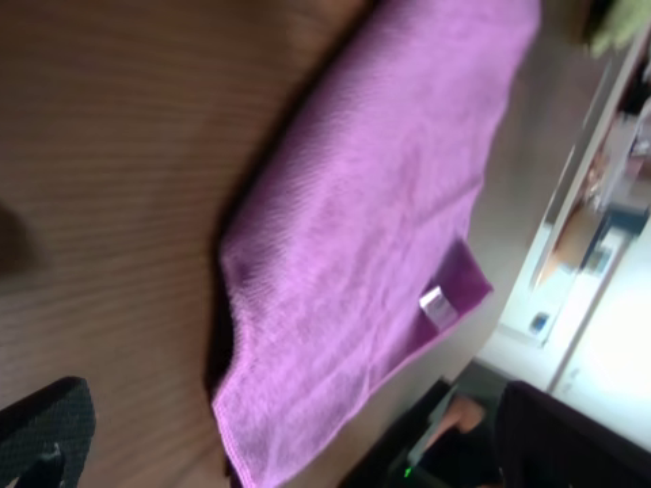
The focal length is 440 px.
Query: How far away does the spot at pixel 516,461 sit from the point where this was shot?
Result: Its depth is about 9.0 centimeters.
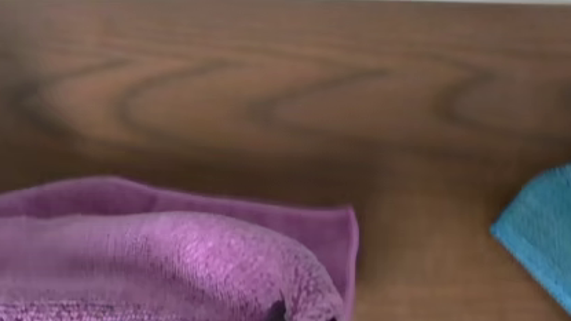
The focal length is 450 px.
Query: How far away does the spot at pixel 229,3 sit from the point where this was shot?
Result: Its depth is about 36.6 centimeters.
